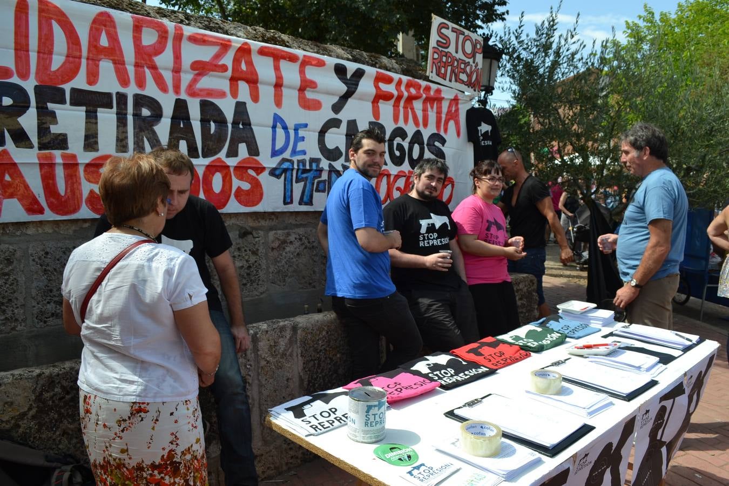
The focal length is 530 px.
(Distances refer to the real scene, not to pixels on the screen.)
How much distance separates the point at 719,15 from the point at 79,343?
104 ft

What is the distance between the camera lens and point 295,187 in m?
3.88

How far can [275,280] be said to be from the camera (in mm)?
3941

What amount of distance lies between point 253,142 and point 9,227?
151 centimetres

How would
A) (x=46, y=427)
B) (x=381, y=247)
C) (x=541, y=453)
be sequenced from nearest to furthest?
1. (x=541, y=453)
2. (x=46, y=427)
3. (x=381, y=247)

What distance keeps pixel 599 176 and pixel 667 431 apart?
4.24m

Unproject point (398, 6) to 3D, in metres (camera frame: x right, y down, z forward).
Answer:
(0.60, -4.11, 9.22)

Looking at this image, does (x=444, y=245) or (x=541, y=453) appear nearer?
(x=541, y=453)

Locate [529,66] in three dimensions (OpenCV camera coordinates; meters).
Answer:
(1.97, -2.11, 6.35)

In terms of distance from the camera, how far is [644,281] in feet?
11.2

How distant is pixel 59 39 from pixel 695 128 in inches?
249

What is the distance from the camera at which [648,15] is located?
2847 centimetres

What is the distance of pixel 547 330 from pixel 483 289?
1.03 meters

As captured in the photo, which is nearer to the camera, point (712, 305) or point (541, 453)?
point (541, 453)

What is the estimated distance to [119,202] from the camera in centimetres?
178

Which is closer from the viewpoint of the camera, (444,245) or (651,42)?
(444,245)

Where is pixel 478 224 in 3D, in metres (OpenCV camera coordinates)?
(0.84, -0.13, 3.90)

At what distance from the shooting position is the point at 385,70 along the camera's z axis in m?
4.62

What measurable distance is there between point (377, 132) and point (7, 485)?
2495mm

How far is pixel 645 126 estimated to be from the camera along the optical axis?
3.52m

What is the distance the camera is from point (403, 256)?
3.50 m

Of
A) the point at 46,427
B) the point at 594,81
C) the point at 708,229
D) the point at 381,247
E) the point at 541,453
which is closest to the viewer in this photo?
the point at 541,453

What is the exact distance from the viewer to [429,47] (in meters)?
4.86
